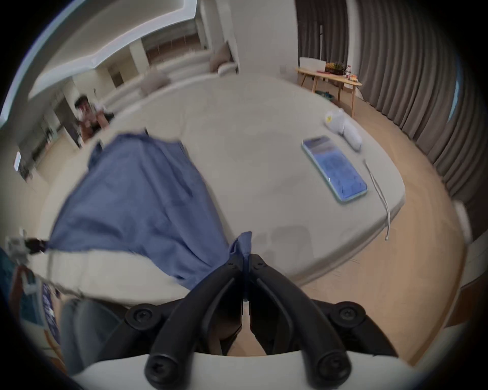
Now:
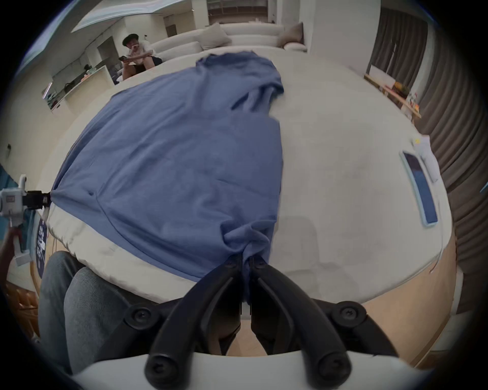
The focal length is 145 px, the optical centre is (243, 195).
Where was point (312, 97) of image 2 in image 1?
[211, 133]
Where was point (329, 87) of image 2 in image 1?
[232, 112]
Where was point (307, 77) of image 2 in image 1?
[214, 110]
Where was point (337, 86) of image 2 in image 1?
[241, 107]
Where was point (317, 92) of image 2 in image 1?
[217, 125]
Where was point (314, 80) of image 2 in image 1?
[220, 111]
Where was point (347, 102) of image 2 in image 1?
[245, 122]
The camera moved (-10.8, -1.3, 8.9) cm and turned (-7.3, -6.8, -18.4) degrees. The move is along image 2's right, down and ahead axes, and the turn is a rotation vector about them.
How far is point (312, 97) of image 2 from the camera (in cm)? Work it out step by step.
Same point in image 1: (211, 133)
Lens distortion: too large to triangulate
Depth by eye ≈ 20.5 cm
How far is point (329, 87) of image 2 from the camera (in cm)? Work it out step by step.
Same point in image 1: (232, 112)
Lens distortion: too large to triangulate
Depth by eye ≈ 23.3 cm
